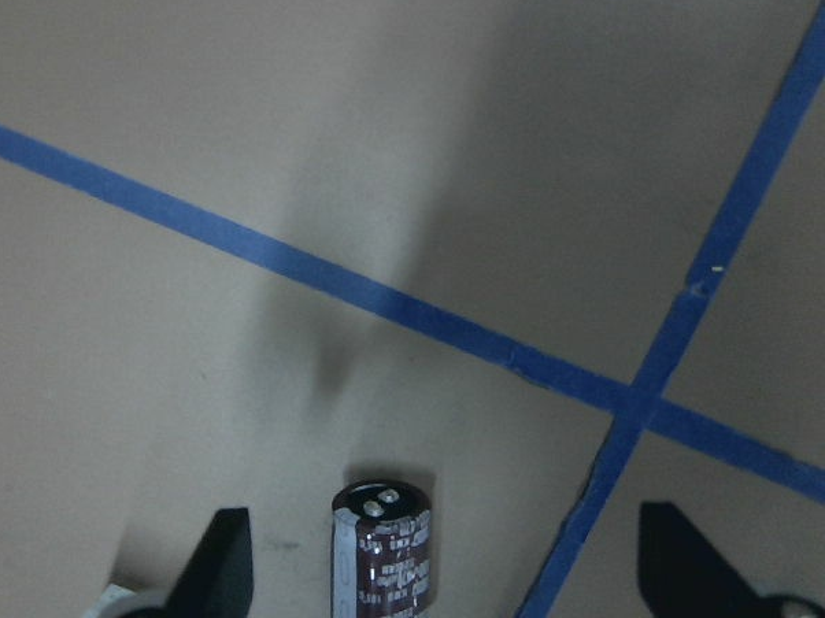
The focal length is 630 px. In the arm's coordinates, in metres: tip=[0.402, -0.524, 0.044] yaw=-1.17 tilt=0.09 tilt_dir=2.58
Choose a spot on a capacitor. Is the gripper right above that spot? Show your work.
Capacitor: at (383, 552)
Spot straight below the gripper: (439, 449)
Offset right in the image ≈ -0.016 m
Offset up in the image ≈ -0.019 m
Image right, in the arm's axes = (cos(yaw), sin(yaw)) = (cos(-1.17), sin(-1.17)) = (0.390, -0.921)
Image up, in the arm's axes = (-sin(yaw), cos(yaw)) = (0.921, 0.390)
Move = offset right × image right + offset up × image up = -0.016 × (0.390, -0.921) + (-0.019) × (0.921, 0.390) = (-0.024, 0.007) m
Goal = tip + move = (0.402, -0.524) + (-0.024, 0.007) = (0.378, -0.517) m
Distance to move = √((-0.024)² + 0.007²) = 0.025 m
Lined up (within 0.02 m)? 0.025 ≥ 0.02, so no
